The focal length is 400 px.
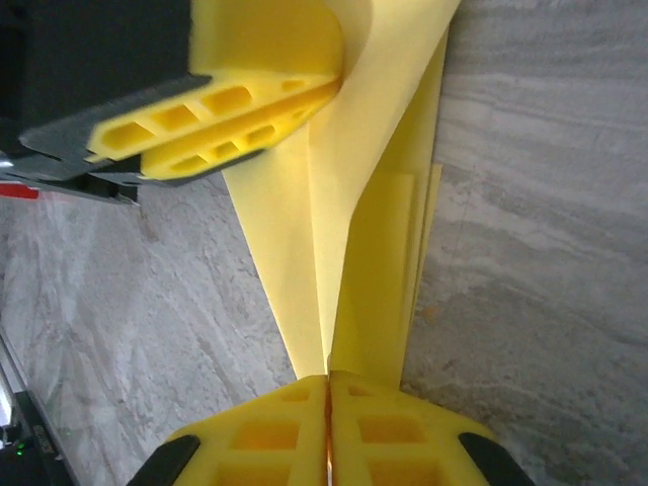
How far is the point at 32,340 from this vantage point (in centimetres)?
36.9

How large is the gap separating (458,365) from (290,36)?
0.080 meters

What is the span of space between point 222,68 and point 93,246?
0.749 ft

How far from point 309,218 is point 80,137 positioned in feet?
0.197

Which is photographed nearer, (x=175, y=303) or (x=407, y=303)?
(x=407, y=303)

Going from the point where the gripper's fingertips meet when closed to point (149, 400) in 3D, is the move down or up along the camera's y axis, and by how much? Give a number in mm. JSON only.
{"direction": "down", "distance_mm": 40}

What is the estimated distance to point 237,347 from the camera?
0.464 feet

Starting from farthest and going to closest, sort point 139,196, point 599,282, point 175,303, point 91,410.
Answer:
point 91,410 → point 139,196 → point 175,303 → point 599,282

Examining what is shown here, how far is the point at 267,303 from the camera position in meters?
0.131

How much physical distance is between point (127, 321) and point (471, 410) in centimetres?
19.0

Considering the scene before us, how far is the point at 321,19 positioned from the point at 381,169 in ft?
0.124

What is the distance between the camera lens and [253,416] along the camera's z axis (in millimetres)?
71

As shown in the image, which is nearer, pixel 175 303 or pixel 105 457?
pixel 175 303

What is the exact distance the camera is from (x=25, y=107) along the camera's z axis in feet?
0.242

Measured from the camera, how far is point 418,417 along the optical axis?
2.74 inches

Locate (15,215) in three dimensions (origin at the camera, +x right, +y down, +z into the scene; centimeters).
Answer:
(-36.3, -3.3, 45.8)

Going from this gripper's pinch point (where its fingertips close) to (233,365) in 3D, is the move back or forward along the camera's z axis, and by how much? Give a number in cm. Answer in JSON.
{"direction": "forward", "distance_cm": 4.9}

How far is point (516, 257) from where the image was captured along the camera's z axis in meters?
0.078

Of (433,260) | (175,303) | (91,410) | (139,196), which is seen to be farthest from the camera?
(91,410)

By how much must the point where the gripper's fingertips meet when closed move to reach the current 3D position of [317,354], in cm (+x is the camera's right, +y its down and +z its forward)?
(-0.3, -0.4, 1.9)

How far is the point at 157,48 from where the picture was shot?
0.073 m

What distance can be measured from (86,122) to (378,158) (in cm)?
6.4

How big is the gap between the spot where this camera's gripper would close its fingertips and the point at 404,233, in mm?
42

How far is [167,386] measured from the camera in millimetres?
177

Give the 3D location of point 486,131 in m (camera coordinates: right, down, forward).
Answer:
(0.034, -0.024, 0.083)

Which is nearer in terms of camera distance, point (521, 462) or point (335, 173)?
point (521, 462)

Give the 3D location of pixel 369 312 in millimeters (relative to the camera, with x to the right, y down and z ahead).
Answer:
(11, 17, 99)
